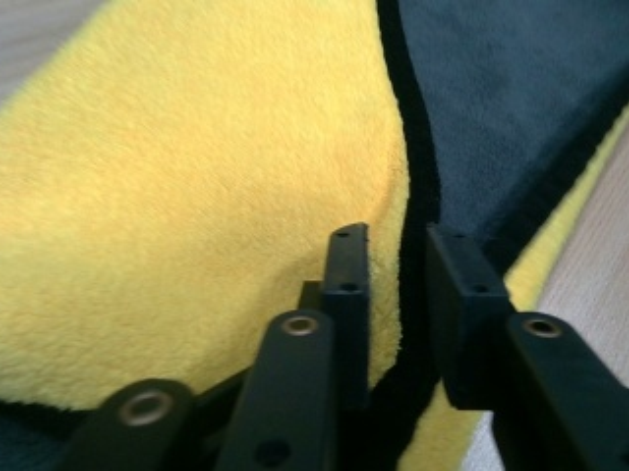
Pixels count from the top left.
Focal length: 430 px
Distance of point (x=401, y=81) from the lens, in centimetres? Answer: 15.9cm, roughly.
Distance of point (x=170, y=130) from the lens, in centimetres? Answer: 12.1cm, roughly.
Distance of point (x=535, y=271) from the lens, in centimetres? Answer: 12.3cm, roughly.
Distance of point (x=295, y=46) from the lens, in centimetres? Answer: 15.8cm, roughly.
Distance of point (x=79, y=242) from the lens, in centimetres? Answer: 10.1cm, roughly.
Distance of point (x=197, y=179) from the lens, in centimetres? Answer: 11.3cm, roughly.
